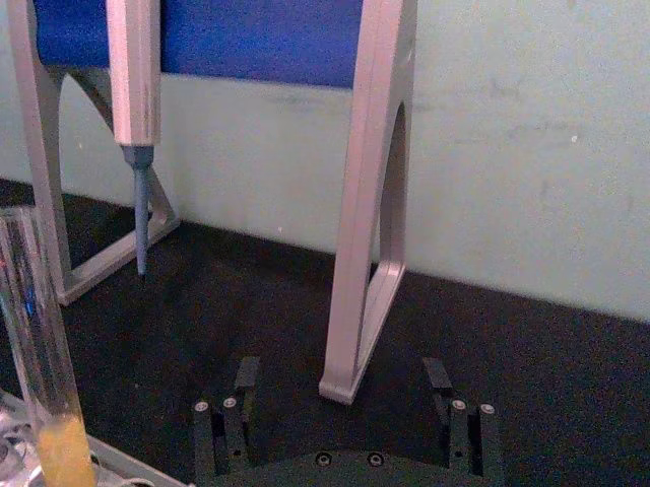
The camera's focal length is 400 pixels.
What distance is there between the test tube at pixel (36, 346) and the surface at (300, 448)? Reply in plain English.
16.7 cm or so.
what depth is the surface at (299, 133) at
Reply in plain English.
Roughly 39.4 cm.
What's the range from the camera to the test tube at pixel (36, 346)? Reply in plain English.
Around 16.1 cm.
How long would a straight line from the surface at (299, 133) to the surface at (425, 259) be? Reply in plain English.
It comes to 17.9 cm.
